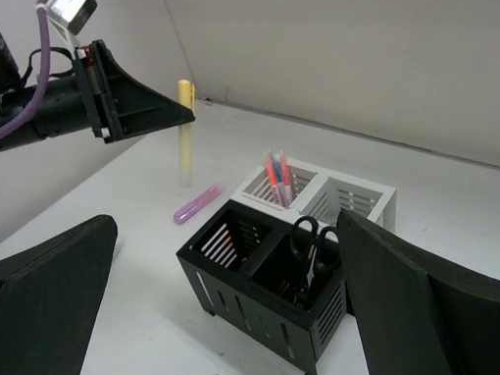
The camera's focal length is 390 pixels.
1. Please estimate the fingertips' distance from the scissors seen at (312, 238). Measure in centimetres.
The gap is 28.4 centimetres.
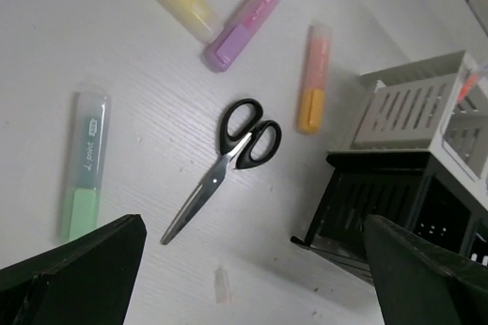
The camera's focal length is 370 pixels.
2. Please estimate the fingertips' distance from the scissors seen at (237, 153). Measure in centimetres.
The gap is 20.6 centimetres.
